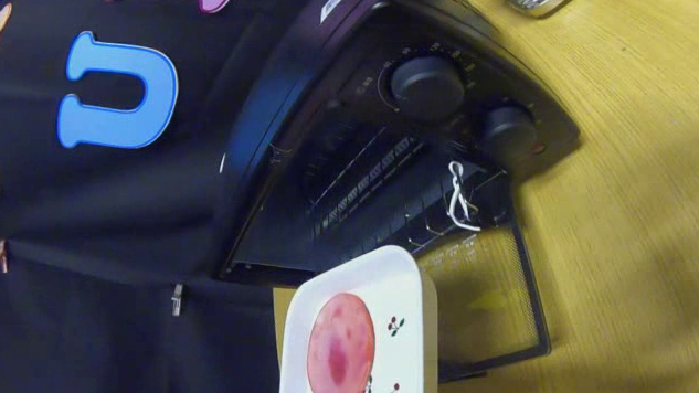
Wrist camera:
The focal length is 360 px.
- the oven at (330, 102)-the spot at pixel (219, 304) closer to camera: oven at (330, 102)
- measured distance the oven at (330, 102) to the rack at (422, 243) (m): 0.188
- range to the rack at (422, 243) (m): 0.325
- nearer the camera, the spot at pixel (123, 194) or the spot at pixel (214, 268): spot at pixel (214, 268)
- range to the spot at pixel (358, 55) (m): 0.170
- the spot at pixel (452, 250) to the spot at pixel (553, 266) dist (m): 0.110
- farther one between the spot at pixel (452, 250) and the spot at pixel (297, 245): spot at pixel (297, 245)
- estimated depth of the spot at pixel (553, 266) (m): 0.233
